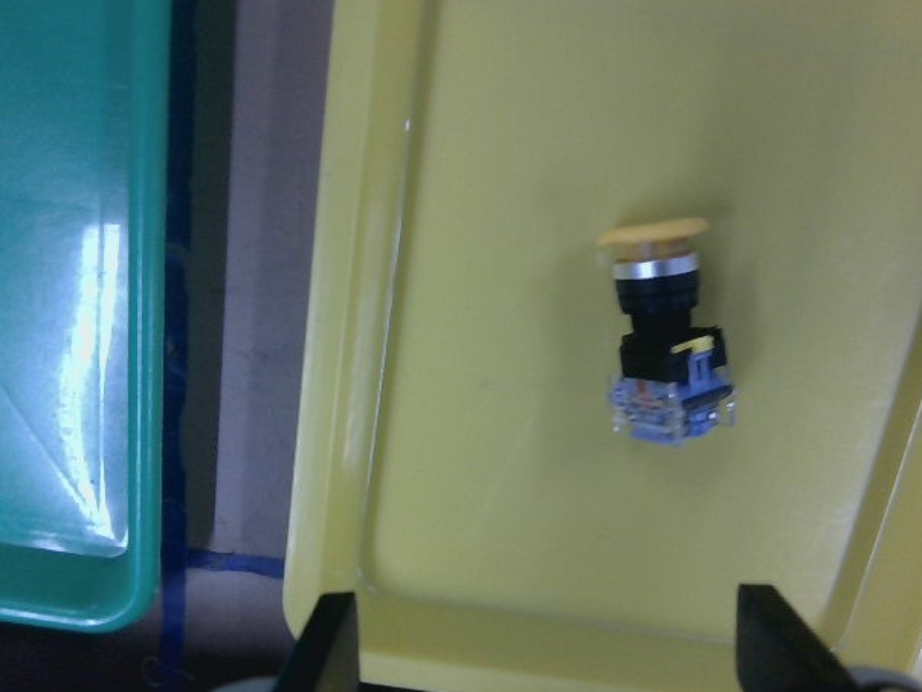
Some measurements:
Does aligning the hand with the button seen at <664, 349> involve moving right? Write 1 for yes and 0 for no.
1

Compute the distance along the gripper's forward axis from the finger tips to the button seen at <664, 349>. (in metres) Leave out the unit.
0.095

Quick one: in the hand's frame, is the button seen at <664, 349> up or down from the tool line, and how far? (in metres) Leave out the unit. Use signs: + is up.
0.050

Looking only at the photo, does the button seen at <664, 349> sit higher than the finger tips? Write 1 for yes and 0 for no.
1

